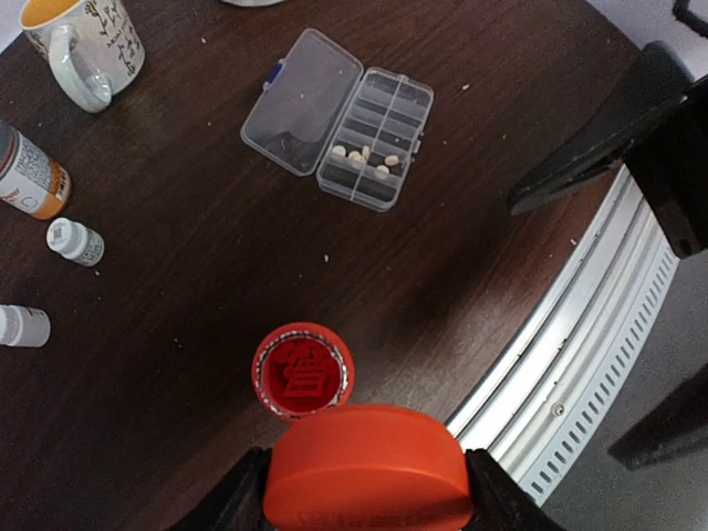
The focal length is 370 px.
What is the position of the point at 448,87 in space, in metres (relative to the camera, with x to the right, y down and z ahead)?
(0.083, -0.185, 0.327)

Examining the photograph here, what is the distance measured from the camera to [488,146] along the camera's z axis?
0.320 metres

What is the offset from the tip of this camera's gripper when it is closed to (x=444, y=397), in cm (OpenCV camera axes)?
(6.1, 4.0, 18.1)

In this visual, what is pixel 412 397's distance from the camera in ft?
0.890

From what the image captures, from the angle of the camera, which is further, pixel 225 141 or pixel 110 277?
pixel 225 141

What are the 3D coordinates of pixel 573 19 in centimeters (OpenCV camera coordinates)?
(30.1, -37.0, 38.9)

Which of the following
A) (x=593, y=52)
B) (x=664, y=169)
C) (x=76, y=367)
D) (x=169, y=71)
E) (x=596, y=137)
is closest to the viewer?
(x=596, y=137)

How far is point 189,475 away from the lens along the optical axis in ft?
0.783

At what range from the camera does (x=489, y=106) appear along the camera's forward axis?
33.0 cm

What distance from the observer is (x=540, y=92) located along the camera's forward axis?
34.5 cm

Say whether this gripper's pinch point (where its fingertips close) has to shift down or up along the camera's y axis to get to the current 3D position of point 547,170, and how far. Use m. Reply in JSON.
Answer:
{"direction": "up", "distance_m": 0.086}

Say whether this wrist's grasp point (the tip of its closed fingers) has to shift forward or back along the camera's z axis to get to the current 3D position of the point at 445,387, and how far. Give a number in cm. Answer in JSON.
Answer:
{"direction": "forward", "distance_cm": 18.3}

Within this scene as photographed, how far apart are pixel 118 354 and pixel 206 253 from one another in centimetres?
11.0

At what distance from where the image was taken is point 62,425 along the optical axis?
0.229 meters

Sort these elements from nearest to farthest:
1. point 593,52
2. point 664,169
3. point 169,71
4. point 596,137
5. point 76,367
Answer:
point 596,137 → point 664,169 → point 76,367 → point 169,71 → point 593,52

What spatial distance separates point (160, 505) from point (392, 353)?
0.227 metres

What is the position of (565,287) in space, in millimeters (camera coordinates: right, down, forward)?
(183, 9, 304)

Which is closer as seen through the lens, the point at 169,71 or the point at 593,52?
the point at 169,71

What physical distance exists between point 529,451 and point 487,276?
0.511 feet

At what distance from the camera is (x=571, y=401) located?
28.4 cm

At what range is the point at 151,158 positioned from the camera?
279 millimetres

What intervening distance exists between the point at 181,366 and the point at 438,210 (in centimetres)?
23.9

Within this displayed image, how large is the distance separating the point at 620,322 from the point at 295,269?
307mm

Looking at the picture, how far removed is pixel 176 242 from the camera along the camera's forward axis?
270 millimetres

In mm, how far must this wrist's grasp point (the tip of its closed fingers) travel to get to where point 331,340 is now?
87

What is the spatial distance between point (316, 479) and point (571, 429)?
30.2cm

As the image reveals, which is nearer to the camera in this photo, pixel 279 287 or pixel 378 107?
pixel 279 287
